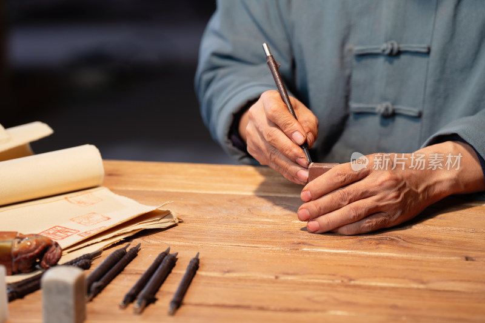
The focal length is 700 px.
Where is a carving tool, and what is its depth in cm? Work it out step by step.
Location: (283, 91)
Opposite edges: (264, 43), (311, 162)
Span in the image = √((311 - 264)² + (162 - 43)²) = 128 px
Real span ≈ 13.5 cm
Distance = focal length × real span / span in the image = 700 × 13.5 / 128 = 73.8 cm
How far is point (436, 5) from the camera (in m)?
0.826
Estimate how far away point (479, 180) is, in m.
0.732
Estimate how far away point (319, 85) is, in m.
0.912
